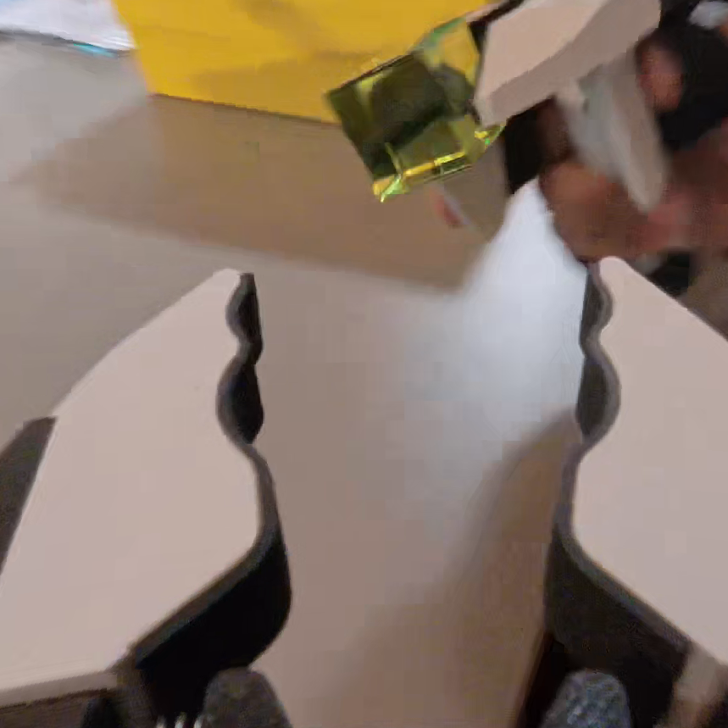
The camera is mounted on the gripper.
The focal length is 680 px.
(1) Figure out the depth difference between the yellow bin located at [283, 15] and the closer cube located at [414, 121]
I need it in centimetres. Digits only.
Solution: 26.3
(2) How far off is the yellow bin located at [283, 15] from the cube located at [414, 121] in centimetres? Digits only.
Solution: 31.2
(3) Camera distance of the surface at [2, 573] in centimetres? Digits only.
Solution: 7.6
